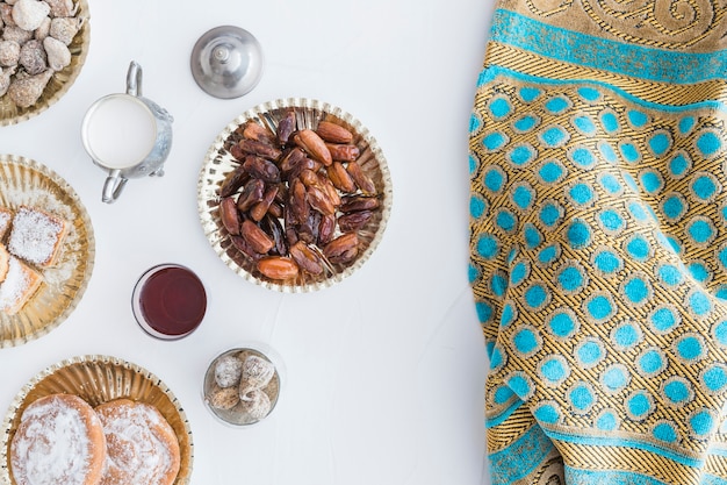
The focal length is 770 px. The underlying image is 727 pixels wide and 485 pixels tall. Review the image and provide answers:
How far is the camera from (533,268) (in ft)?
3.41

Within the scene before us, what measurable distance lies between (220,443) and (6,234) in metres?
0.41

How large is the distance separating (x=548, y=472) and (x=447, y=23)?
0.66m

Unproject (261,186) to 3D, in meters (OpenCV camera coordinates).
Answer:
(-0.14, -0.07, 1.03)

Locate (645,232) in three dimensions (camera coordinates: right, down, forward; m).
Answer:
(0.37, -0.01, 1.02)

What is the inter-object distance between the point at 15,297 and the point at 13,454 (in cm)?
21

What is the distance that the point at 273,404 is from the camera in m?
1.05

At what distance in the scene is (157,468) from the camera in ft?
3.30

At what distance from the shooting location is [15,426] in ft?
3.46

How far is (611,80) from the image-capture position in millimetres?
1112

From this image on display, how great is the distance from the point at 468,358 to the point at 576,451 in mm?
193

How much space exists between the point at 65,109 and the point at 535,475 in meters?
0.84

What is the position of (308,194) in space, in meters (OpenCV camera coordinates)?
(-0.07, -0.06, 1.02)

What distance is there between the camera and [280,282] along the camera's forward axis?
1.07 metres

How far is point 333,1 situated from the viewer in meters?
1.12

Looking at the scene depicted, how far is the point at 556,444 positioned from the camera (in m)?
1.03

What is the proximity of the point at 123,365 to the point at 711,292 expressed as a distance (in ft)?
2.65

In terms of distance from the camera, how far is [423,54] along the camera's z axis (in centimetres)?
113
